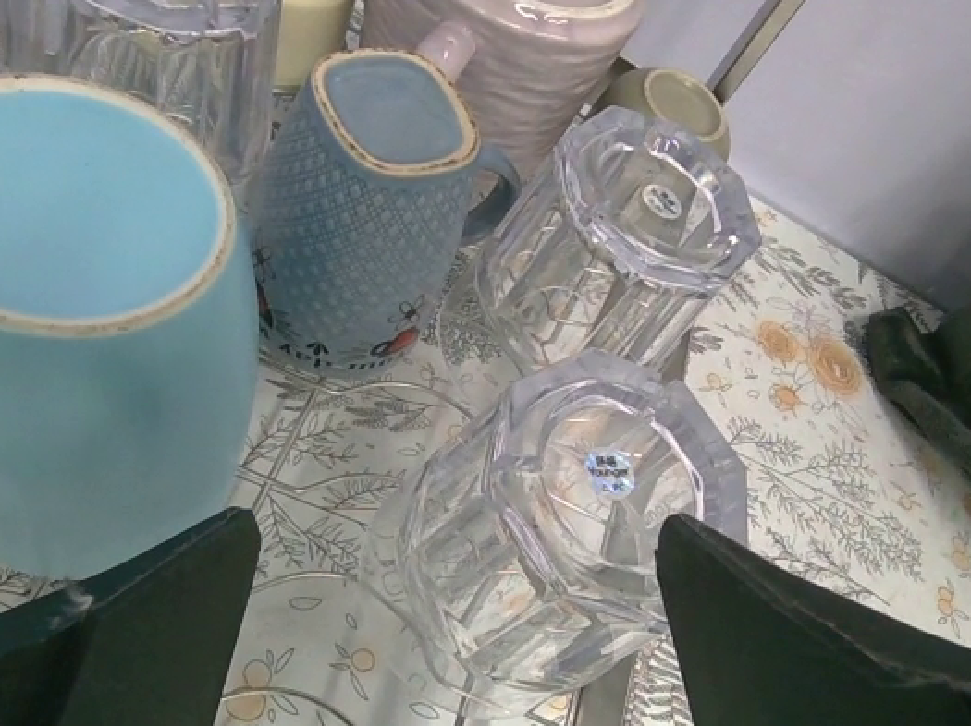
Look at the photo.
Say which is nearer to the lens: the light blue mug seen at x=65, y=311 or the grey-blue mug seen at x=378, y=156.
The light blue mug
What is the length of the grey-blue mug seen at x=378, y=156 at its widest or tallest, whichever is longer in cm?
9.7 cm
What distance is there between the light blue mug seen at x=65, y=311 and the grey-blue mug seen at x=378, y=156 in cm?
9.1 cm
Check whether the grey-blue mug seen at x=378, y=156 measures more than 10 cm from side to side.
No
